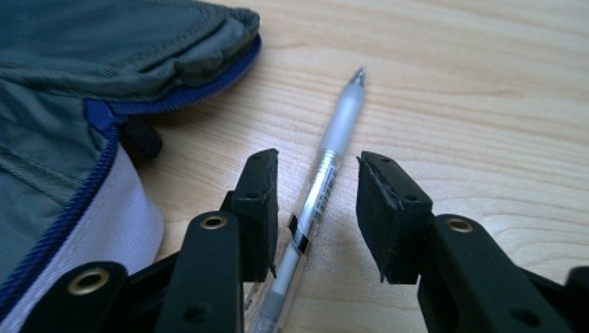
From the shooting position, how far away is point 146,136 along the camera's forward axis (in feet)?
0.420

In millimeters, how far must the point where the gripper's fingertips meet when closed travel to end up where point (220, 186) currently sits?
45

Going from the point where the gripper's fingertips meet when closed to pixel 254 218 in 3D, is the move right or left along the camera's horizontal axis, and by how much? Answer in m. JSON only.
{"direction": "left", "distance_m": 0.018}

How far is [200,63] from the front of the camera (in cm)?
10.9

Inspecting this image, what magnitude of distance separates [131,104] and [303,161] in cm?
7.1

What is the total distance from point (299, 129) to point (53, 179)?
10.6 cm

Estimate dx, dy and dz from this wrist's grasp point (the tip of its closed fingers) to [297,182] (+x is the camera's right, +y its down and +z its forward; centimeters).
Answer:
(-0.7, 0.0, 1.9)

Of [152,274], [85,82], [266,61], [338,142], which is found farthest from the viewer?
[266,61]

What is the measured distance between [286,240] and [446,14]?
0.536 ft

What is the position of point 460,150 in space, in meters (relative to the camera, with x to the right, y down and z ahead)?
(0.075, -0.007, 0.136)

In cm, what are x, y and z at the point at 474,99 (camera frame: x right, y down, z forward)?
(9.0, -3.3, 14.9)

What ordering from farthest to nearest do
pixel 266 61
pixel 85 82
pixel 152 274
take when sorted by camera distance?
pixel 266 61, pixel 85 82, pixel 152 274

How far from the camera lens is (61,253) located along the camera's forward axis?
0.079 m

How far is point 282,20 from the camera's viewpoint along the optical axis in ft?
0.584

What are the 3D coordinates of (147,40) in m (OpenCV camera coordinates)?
(-0.060, -0.052, 0.124)

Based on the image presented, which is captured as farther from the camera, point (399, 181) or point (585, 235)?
point (585, 235)

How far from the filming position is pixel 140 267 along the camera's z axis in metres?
0.104

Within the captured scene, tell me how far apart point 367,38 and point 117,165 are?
0.142 meters

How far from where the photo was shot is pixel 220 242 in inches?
2.50

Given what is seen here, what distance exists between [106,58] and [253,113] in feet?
0.209

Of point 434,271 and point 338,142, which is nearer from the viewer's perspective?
point 434,271

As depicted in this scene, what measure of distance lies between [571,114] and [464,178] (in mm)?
68

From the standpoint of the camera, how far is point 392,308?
108mm

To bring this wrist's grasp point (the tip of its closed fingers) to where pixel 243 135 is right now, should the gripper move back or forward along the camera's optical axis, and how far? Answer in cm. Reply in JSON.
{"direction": "forward", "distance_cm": 3.0}

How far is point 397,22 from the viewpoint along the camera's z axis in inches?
6.89

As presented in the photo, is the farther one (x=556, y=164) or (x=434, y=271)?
(x=556, y=164)

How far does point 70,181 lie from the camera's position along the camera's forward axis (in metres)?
0.124
